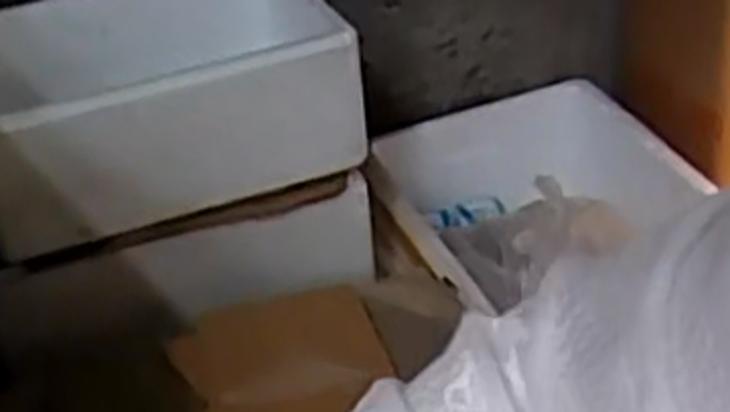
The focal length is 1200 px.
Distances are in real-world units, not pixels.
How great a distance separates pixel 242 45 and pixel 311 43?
22.1cm

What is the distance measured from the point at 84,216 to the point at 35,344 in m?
0.131

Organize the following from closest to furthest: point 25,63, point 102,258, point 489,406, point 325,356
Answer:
point 489,406
point 325,356
point 102,258
point 25,63

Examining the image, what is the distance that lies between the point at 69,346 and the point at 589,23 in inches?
34.50

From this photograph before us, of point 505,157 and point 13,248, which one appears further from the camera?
point 505,157

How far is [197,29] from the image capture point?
134.1cm

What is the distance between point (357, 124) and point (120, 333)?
1.036ft

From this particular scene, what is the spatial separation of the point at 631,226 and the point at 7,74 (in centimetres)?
71.7

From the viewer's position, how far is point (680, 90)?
1.439m

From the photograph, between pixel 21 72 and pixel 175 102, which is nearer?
pixel 175 102

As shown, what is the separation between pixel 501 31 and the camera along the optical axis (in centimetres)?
162.8

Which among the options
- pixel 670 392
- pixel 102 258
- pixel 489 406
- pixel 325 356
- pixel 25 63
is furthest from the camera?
pixel 25 63

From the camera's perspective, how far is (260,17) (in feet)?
4.408

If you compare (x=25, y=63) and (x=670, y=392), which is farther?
(x=25, y=63)

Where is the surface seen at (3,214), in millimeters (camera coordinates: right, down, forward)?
(-334, 8, 1101)

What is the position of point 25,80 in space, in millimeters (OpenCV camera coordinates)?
(-382, -141, 1334)

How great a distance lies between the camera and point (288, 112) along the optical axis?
46.34 inches

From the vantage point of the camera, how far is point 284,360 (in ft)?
3.379

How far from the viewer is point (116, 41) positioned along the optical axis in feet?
4.369

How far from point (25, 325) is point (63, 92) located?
1.064ft

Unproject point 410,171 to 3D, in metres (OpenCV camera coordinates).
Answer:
(0.060, -0.046, 1.588)

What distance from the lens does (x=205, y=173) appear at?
46.11 inches

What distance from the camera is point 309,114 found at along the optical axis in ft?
3.909
